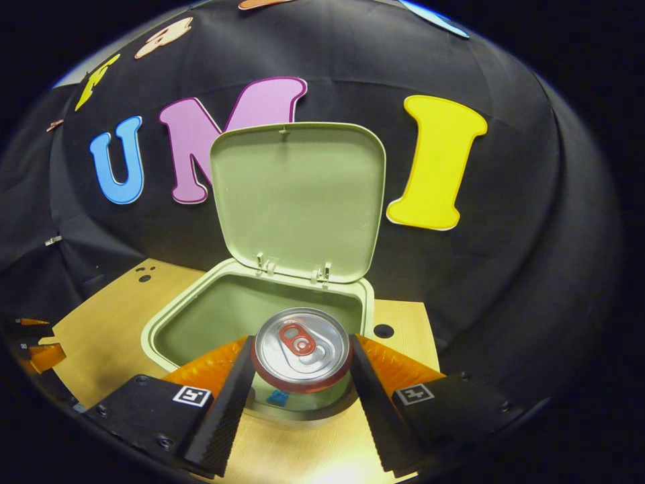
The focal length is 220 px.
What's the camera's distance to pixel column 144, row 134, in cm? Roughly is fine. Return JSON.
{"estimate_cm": 34}
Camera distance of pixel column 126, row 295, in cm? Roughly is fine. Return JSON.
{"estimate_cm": 50}
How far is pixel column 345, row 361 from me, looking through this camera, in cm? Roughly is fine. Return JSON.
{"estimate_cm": 11}
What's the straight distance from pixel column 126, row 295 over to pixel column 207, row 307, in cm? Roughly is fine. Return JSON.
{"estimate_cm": 61}
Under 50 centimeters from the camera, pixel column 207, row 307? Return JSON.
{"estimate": true}
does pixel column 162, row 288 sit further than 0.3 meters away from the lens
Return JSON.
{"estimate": true}
